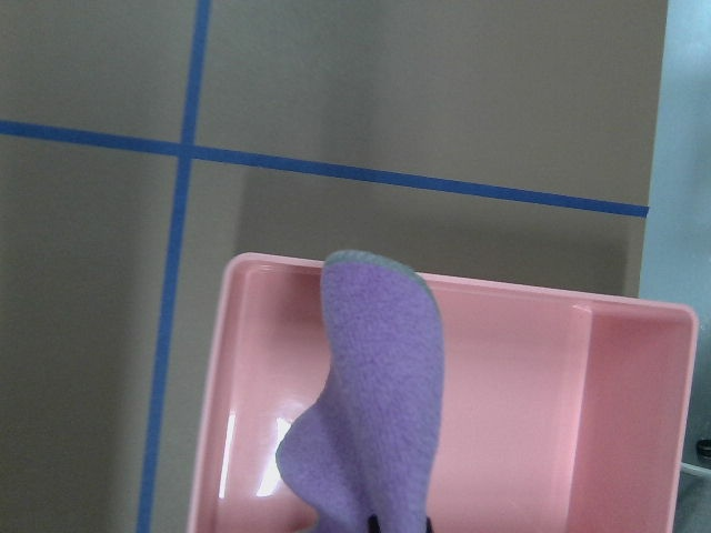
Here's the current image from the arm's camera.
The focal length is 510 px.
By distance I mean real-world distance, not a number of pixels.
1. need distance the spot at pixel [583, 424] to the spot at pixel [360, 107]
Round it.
approx. 33 cm
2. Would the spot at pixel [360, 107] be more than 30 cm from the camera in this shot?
yep
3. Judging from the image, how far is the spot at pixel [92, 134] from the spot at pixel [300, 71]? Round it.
approx. 16 cm
